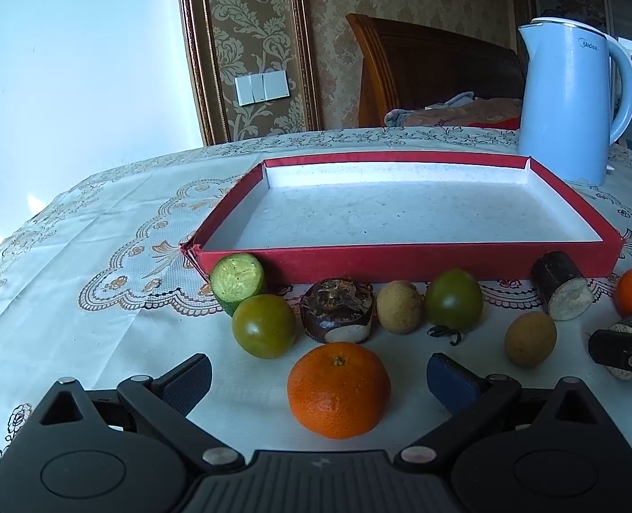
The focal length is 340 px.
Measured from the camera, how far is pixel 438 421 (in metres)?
0.130

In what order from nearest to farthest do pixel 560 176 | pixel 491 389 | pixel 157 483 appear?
pixel 157 483 < pixel 491 389 < pixel 560 176

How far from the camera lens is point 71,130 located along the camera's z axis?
0.682 m

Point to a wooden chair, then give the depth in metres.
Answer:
(432, 66), 1.291 metres

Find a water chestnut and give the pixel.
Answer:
(339, 309)

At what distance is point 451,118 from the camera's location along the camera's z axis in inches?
41.62

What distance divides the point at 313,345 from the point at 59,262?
32.6 cm

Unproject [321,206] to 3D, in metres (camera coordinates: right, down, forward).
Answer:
(0.005, -0.049, 0.327)

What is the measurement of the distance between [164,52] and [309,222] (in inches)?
31.21

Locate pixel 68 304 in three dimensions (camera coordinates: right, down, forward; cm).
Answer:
(-21.8, 3.9, 23.7)

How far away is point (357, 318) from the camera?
16.9 cm

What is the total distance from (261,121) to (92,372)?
93.8 centimetres

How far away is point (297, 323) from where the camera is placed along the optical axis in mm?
195

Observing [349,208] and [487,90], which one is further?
[487,90]

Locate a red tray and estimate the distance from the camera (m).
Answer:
(405, 260), 0.203 m

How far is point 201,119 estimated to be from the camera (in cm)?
84.6

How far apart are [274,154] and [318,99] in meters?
0.702

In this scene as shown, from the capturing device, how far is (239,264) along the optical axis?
0.641 feet

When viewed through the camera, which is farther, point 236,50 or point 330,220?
point 236,50

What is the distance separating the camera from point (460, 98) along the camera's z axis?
1.384 meters
